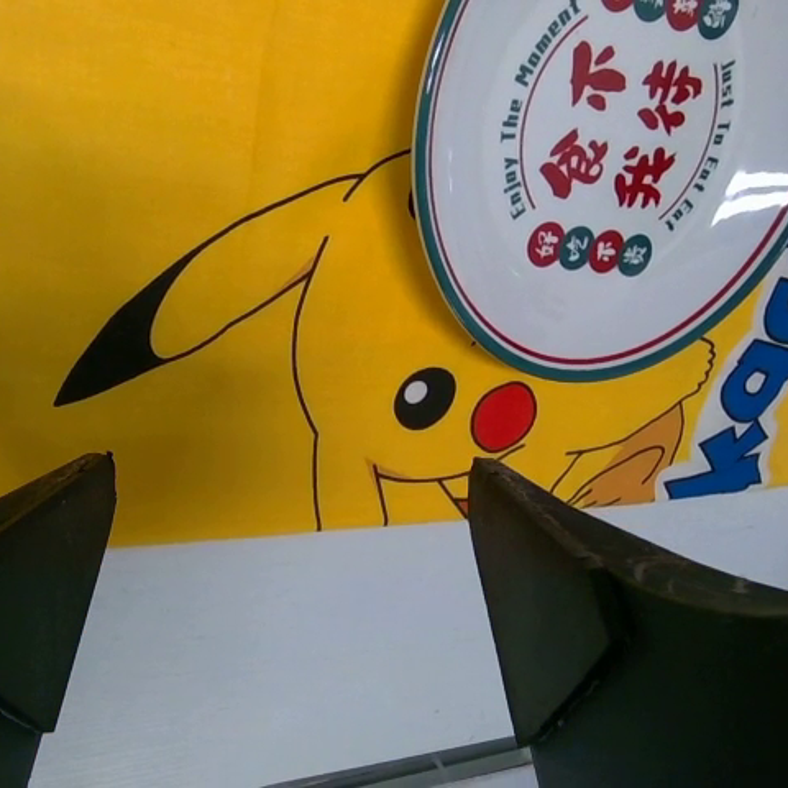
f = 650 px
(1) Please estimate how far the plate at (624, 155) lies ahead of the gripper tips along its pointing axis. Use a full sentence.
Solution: Along the gripper's pointing direction, the plate lies ahead of the fingertips by 16.1cm.
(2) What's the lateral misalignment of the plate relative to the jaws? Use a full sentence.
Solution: The side-to-side move that centers the gripper on the plate is 13.2cm to the right.
